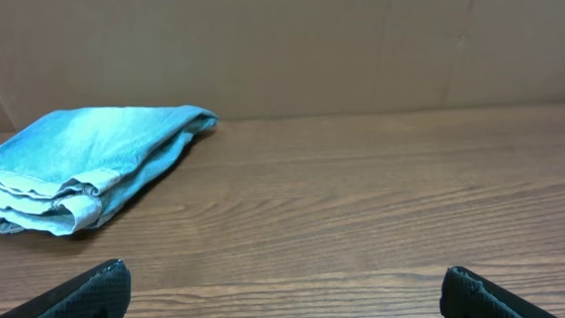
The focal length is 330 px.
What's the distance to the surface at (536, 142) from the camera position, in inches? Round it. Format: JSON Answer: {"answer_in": 20}
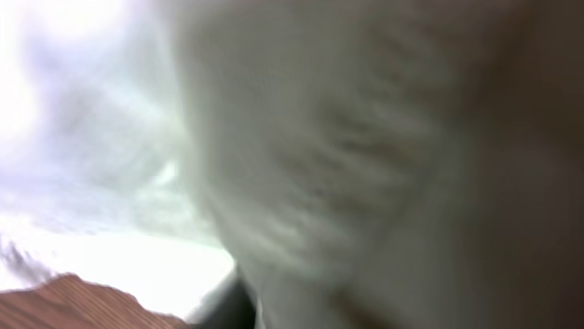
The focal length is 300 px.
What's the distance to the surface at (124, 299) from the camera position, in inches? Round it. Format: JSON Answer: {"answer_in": 7}
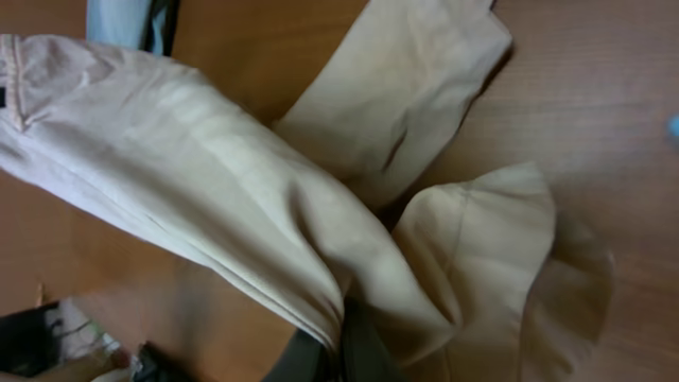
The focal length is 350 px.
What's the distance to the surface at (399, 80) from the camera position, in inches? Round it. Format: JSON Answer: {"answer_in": 14}
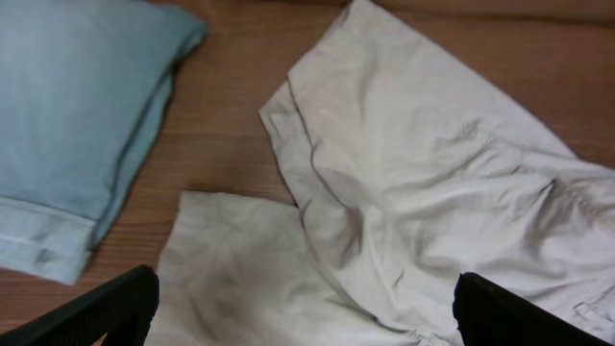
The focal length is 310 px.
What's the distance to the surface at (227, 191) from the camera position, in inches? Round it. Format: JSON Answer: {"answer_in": 14}
